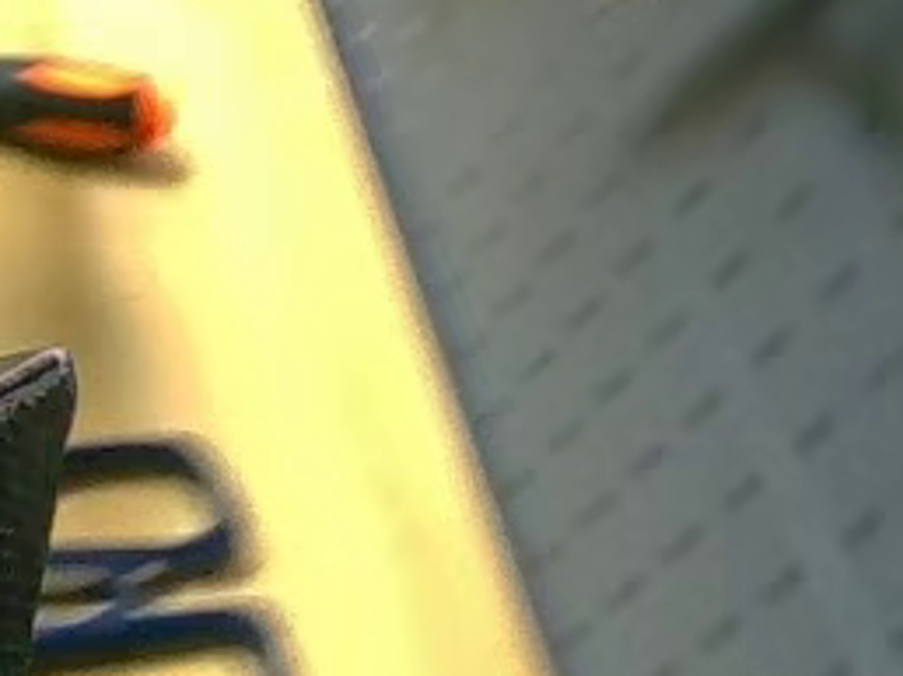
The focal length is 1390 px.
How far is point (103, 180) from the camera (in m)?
0.405
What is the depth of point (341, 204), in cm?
43.9
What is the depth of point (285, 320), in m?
0.394
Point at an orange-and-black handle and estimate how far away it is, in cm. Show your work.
Location: (54, 106)
Opposite edges: (17, 146), (31, 56)
Apparent span = √((31 - 17)² + (146 - 56)²) = 91 px
Physical span ≈ 2.7 cm
Depth = focal length · physical span / apparent span = 1390 · 2.7 / 91 = 41.2 cm
